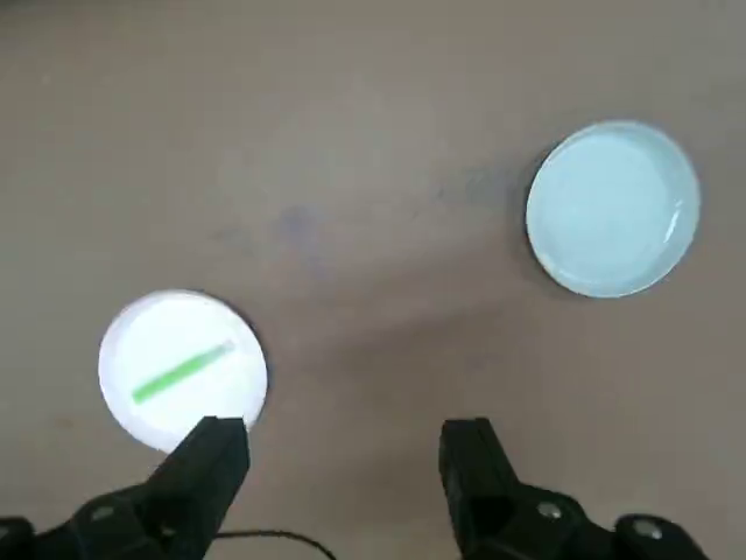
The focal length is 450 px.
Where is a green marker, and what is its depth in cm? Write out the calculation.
Pixel: (181, 370)
Edges: (133, 399), (231, 343)
Size in the image = √((231 − 133)² + (399 − 343)²) = 113 px
Actual size ≈ 13.1 cm
Depth = focal length × actual size ÷ size in the image = 450 × 13.1 ÷ 113 = 52.2 cm
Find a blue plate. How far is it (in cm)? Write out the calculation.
Pixel: (613, 209)
Edges: (547, 274), (676, 145)
Size in the image = √((676 − 547)² + (274 − 145)²) = 182 px
Actual size ≈ 19.0 cm
Depth = focal length × actual size ÷ size in the image = 450 × 19.0 ÷ 182 = 47.0 cm
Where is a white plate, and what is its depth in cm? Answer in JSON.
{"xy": [132, 412], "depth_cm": 50.8}
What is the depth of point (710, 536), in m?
0.546
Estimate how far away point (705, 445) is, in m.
0.532
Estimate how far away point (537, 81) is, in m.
0.475
